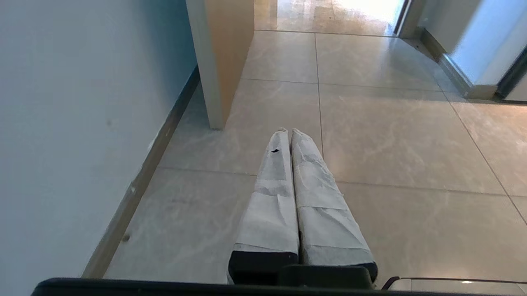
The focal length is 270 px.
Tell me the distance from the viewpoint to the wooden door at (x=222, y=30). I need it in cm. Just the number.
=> 98.6
